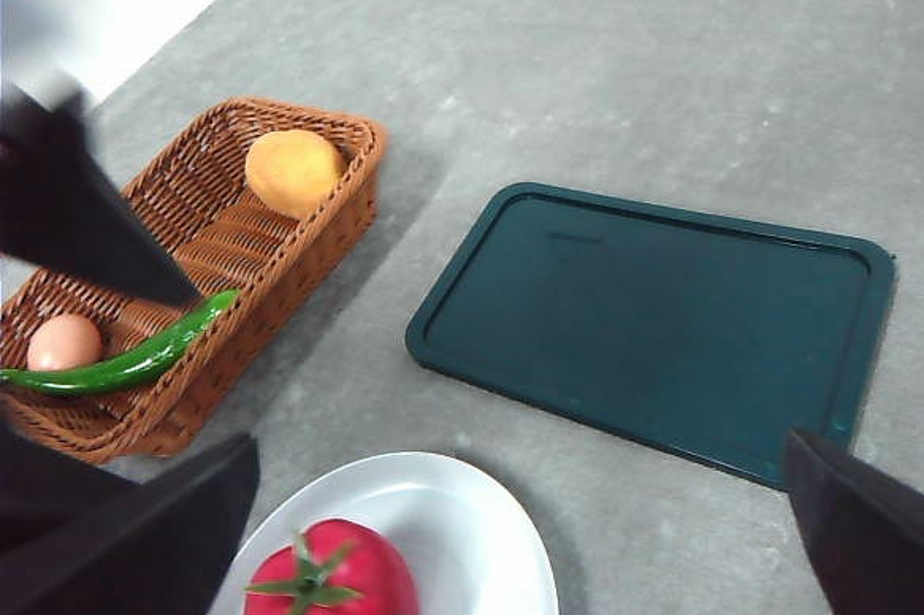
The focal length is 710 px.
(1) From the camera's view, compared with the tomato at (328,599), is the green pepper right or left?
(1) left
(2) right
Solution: (1)
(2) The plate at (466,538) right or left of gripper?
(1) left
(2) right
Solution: (1)
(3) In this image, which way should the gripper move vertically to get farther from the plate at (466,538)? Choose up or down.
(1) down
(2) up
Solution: (2)
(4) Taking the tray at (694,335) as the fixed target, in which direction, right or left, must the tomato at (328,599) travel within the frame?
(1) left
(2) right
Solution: (2)
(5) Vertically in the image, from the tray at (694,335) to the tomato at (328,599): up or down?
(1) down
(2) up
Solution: (1)
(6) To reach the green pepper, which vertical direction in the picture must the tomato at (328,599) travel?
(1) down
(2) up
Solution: (2)
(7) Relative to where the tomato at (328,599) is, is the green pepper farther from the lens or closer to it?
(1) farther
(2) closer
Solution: (1)
